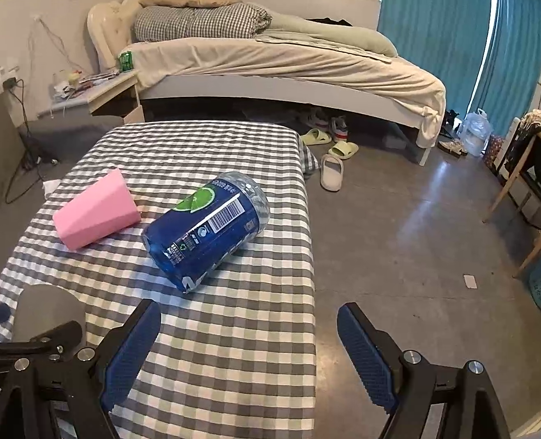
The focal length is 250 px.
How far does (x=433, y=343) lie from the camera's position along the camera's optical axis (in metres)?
0.676

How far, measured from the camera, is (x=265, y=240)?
27.1 centimetres

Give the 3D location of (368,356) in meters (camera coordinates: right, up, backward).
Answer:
(0.038, -0.050, -0.079)

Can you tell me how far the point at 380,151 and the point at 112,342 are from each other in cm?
174.0

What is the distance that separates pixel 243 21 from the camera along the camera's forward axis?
45.47 inches

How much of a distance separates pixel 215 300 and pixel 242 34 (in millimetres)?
1505

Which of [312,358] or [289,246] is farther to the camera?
[289,246]

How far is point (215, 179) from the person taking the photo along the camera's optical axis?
233 millimetres

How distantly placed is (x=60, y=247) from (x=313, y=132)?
4.892ft

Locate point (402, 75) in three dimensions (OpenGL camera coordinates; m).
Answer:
(0.749, 0.804, -1.104)

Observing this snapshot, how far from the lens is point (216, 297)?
21.8 cm

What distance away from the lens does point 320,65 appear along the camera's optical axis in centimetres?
113.9

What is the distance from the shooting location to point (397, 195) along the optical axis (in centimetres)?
122.1

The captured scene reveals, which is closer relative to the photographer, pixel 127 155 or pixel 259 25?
pixel 127 155

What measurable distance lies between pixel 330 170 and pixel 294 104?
77.5cm

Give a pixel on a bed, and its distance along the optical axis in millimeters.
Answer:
[283, 65], 1166 millimeters

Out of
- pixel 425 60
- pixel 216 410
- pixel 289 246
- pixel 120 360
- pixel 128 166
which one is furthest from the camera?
pixel 425 60

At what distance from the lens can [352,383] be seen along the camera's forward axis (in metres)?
0.597
